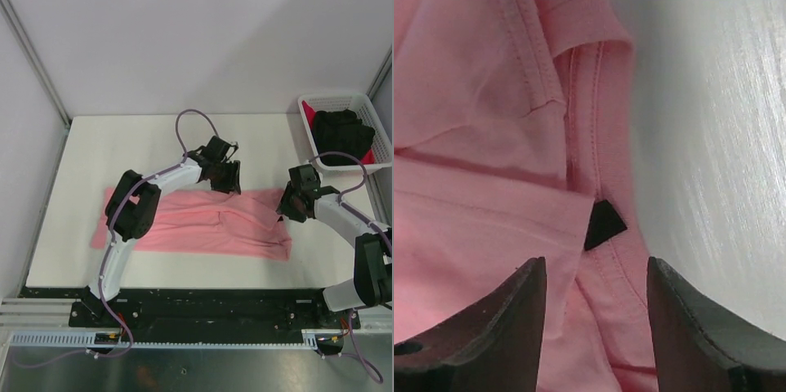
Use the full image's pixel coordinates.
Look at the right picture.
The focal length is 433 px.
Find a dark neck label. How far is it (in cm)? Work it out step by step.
Location: (602, 221)
Endpoints: (591, 213), (607, 240)
Apparent size = √((607 − 591)² + (240 − 213)²) = 31 px
Physical size ≈ 1.3 cm
Depth = focal length × physical size ÷ apparent size = 433 × 1.3 ÷ 31 = 18.2 cm
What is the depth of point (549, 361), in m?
0.215
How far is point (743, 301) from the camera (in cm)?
18.6
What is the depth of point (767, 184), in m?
0.166
